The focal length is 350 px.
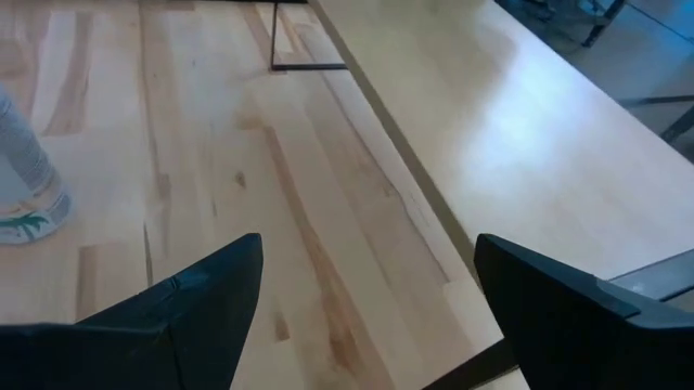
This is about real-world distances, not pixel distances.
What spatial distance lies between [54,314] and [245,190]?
0.164 metres

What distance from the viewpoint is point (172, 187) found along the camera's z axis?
12.43 inches

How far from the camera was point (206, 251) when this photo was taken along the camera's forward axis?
284 mm

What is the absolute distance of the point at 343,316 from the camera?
0.273 meters

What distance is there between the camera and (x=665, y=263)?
0.170 metres

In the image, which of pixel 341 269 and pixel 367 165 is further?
pixel 367 165

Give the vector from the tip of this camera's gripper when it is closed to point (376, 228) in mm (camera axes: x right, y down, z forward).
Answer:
(19, 12, 225)

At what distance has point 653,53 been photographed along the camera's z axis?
318.9 cm

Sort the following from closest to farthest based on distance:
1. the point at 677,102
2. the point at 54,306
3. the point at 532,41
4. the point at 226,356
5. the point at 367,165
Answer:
1. the point at 226,356
2. the point at 54,306
3. the point at 532,41
4. the point at 367,165
5. the point at 677,102

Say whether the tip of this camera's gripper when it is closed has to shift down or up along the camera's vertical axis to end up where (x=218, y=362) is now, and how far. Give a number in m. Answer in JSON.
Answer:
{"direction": "down", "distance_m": 0.018}

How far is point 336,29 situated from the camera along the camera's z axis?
0.255 metres

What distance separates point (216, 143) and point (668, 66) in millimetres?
4172

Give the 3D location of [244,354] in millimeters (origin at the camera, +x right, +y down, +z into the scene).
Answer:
(-69, 110, 242)

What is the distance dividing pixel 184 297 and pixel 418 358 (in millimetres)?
239

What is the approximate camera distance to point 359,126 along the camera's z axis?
1.390ft

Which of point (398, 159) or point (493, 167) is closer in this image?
point (493, 167)

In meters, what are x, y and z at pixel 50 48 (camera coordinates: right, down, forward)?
(-0.337, -0.169, 0.398)

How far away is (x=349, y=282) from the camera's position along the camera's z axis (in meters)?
0.293

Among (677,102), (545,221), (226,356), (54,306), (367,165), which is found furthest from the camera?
(677,102)

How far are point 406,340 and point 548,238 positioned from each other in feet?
0.484

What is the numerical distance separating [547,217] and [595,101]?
15.2 centimetres

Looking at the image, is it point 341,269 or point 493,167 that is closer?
point 493,167

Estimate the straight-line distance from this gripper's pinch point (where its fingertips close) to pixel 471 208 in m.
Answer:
0.079

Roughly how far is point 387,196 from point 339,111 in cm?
13.7

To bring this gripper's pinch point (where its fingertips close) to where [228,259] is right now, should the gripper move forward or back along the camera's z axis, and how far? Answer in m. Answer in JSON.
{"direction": "back", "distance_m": 0.024}

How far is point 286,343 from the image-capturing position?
252 millimetres

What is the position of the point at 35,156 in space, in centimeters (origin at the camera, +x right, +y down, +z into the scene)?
(-20.0, -2.6, 22.5)
